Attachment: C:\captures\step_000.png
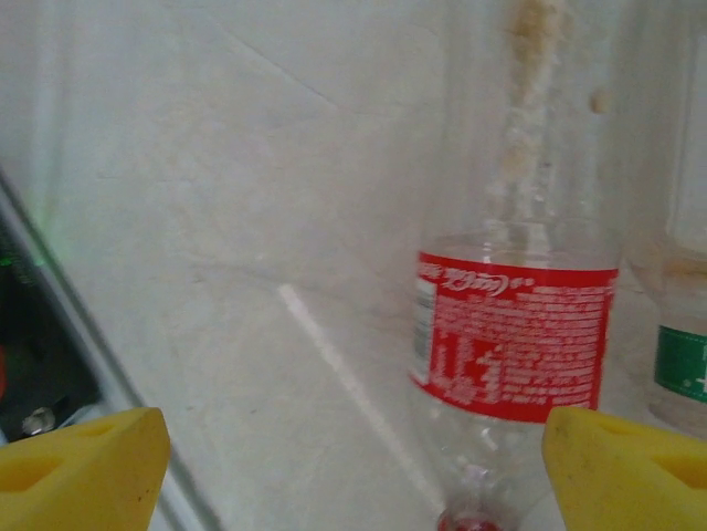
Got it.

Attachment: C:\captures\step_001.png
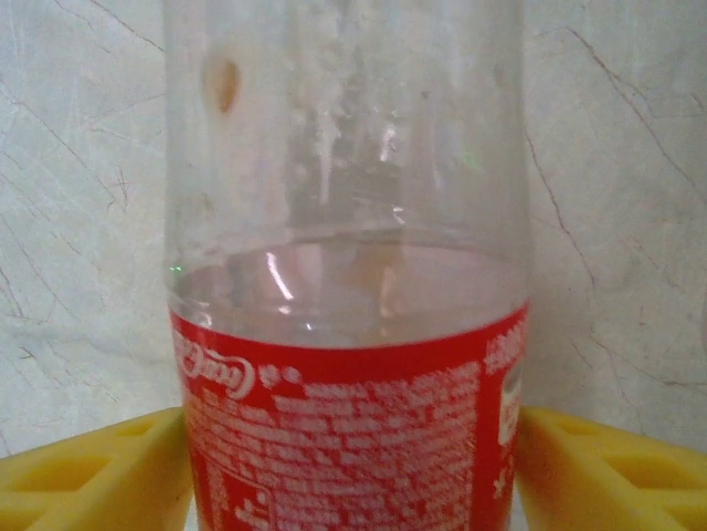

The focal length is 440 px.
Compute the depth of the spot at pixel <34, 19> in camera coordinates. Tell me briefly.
12.1 cm from the camera.
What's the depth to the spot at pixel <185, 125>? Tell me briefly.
Looks like 11.5 cm.
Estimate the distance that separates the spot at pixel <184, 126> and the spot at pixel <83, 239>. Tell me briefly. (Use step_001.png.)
Best guess: 4.8 cm.
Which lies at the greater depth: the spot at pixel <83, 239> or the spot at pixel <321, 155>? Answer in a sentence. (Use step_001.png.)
That's the spot at pixel <83, 239>.
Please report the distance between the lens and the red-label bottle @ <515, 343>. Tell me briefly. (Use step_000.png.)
Approximately 12.3 cm.
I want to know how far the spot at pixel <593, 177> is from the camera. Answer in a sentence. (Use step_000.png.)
I'd estimate 16.6 cm.
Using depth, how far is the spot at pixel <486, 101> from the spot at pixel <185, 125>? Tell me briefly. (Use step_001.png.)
7.7 cm or so.
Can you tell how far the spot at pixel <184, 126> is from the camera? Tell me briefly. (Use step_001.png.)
Close to 11.5 cm.
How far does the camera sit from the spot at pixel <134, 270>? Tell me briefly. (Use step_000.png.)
23.2 cm, roughly.
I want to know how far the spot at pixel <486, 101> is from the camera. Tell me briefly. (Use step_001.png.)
Somewhere near 9.7 cm.
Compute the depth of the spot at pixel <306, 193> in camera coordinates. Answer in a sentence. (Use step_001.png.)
The spot at pixel <306, 193> sits about 11.0 cm away.
